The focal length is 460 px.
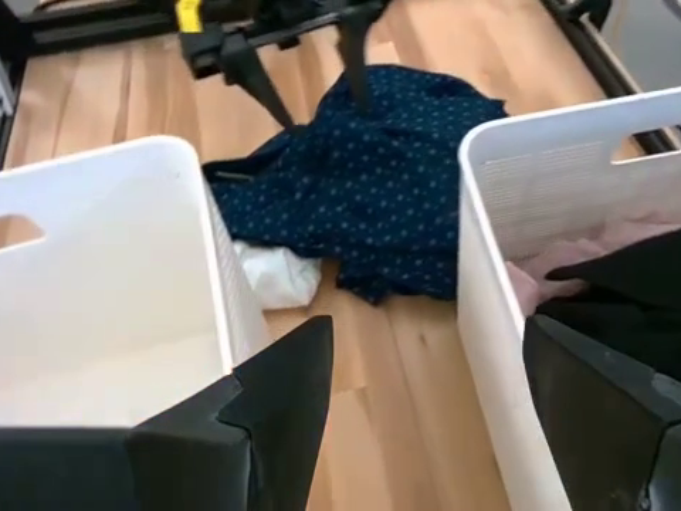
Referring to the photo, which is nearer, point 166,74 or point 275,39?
point 275,39

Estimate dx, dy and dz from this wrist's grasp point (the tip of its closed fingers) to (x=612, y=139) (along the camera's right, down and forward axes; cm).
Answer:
(14.4, -8.9, 15.7)

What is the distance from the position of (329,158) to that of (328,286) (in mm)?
124

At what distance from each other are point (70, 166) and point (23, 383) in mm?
251

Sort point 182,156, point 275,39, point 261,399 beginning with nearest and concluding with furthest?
point 261,399
point 182,156
point 275,39

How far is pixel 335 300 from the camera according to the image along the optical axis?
44.5 centimetres

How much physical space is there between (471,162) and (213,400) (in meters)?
0.225

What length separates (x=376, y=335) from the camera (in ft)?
1.383

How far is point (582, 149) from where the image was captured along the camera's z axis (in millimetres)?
268

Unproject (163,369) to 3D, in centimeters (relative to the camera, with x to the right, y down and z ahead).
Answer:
(-15.5, 10.1, 41.9)

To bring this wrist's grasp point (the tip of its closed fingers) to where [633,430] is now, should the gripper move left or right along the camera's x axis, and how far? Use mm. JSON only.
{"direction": "right", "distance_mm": 21}

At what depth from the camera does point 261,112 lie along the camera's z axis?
1.916 ft

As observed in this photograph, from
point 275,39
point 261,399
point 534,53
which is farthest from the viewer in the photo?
point 534,53

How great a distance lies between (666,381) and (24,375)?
46.7 centimetres

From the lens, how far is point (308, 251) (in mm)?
426

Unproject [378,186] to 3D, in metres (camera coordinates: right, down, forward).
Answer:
(0.033, -0.060, 0.398)

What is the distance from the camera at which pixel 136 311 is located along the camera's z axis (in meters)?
0.376

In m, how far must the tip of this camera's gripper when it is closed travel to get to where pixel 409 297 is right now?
0.334

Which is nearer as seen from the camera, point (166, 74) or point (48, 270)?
point (48, 270)

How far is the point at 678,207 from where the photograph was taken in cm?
32.2

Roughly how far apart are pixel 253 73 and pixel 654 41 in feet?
6.971

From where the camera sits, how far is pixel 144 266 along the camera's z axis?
33.7 centimetres

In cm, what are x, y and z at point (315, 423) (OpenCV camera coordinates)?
(-0.5, 3.2, 8.9)

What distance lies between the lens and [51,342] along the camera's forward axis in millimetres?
379

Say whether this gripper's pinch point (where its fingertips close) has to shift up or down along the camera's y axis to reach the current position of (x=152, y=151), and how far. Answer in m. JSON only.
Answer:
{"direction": "up", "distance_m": 0.077}

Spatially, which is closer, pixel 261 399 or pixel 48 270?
pixel 261 399

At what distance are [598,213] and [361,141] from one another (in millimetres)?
195
